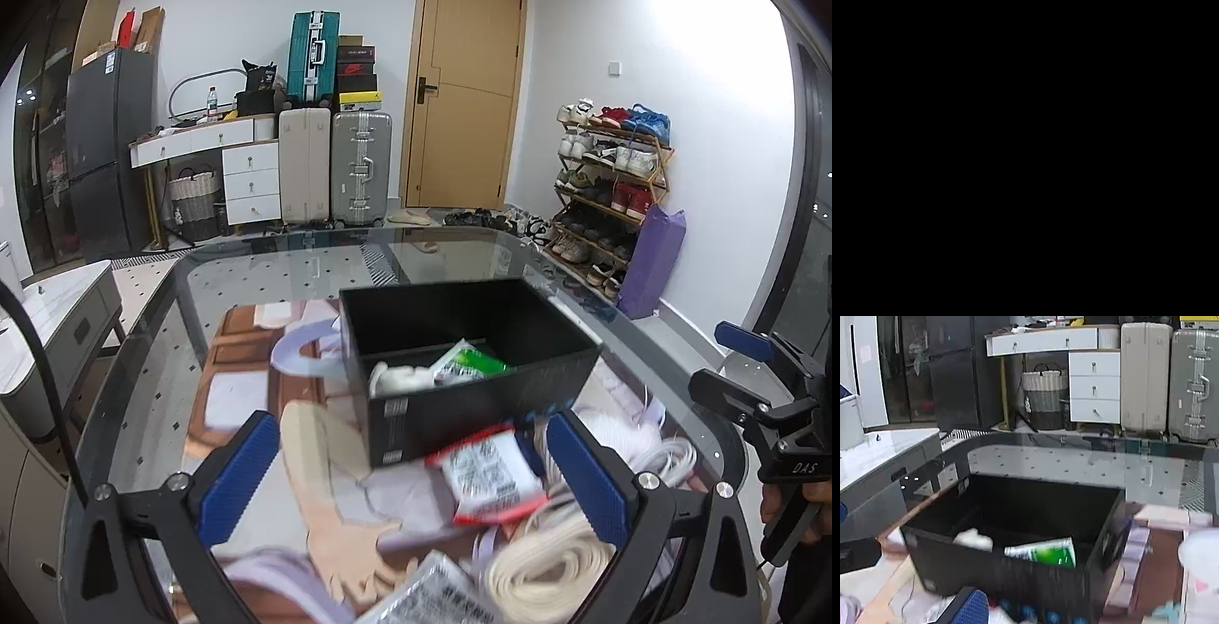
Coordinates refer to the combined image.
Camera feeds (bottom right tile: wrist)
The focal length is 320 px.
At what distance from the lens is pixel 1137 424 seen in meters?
1.95

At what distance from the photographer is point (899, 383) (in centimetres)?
289.2

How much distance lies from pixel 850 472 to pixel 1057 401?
1556 millimetres

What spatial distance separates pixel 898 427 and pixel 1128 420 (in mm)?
2266

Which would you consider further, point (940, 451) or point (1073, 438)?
point (940, 451)

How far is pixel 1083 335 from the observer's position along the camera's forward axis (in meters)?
1.89

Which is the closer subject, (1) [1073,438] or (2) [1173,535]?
(2) [1173,535]

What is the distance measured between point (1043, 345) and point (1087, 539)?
6.404 ft

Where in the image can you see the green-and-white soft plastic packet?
(1046, 552)

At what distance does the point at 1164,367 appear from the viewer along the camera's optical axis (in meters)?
1.72

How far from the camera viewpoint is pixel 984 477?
1.156 feet

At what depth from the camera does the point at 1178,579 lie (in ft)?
0.85

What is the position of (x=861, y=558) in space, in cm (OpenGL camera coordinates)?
(-10.4, -4.8, -16.5)

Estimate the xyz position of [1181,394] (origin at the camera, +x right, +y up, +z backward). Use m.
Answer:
(0.885, 0.477, -1.705)

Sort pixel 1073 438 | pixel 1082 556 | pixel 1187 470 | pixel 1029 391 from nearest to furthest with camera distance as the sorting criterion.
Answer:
pixel 1082 556 → pixel 1187 470 → pixel 1073 438 → pixel 1029 391

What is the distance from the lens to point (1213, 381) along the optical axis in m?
1.58

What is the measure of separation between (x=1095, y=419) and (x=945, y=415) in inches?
51.17

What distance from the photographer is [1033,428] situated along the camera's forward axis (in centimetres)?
244.9
